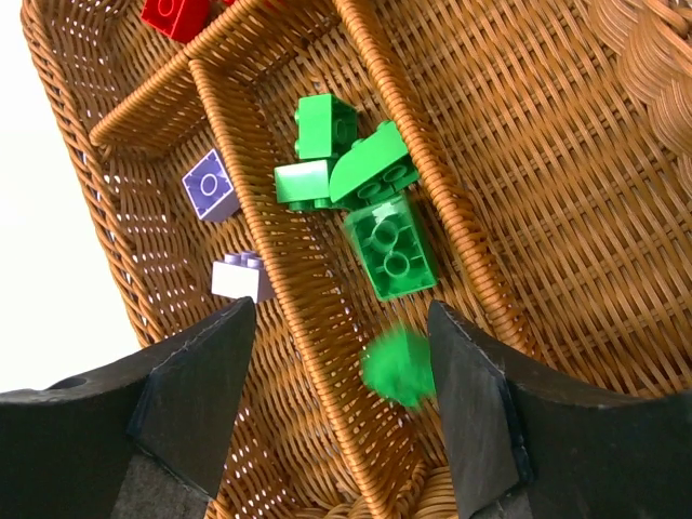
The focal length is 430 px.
Operator: If the photo were rotated 90 degrees clockwise, would the pale purple lego at (208, 184) appear below or above the green brick at (328, 124)?
Robot: Above.
Operator: Swinging the camera left or right: which one points it more away from the wicker tray at (551, 197)?
Robot: Left.
Operator: Suppose the pale purple lego at (208, 184) moved straight down the image without any sideways drift. Would it end up in the left half of the frame?
Robot: Yes.
